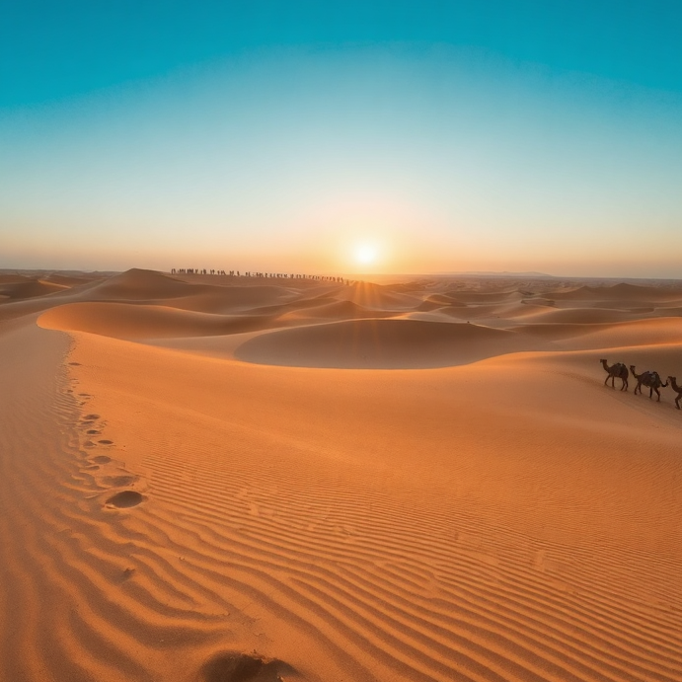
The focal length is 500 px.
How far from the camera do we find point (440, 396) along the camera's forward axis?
584 inches

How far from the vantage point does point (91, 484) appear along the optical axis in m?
5.37

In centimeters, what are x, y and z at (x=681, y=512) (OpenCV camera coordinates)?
(500, 253, 770)

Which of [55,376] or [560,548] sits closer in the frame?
[560,548]

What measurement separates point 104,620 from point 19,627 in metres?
0.51

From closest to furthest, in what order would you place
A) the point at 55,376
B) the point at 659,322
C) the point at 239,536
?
the point at 239,536, the point at 55,376, the point at 659,322

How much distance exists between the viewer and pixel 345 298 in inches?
2267

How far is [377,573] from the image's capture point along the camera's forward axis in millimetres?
4189

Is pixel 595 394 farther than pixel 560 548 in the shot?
Yes

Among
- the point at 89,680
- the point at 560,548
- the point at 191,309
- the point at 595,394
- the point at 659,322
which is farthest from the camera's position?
the point at 191,309

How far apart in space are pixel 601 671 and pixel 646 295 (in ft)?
271

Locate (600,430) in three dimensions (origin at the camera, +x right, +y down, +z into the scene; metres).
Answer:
(5.99, 2.08, 11.96)

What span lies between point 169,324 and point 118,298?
68.1 feet

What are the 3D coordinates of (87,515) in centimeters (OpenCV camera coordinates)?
(-240, 165, 465)

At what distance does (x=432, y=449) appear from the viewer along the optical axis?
9.78 meters

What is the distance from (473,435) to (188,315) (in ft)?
103

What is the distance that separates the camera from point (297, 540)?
4.65m

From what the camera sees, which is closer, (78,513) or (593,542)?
(78,513)

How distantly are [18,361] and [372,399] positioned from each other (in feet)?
31.5

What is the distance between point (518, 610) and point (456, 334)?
26632mm

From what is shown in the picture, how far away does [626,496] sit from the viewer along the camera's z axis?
8113 mm

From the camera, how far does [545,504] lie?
7.31m

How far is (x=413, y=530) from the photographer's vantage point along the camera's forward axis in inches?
212
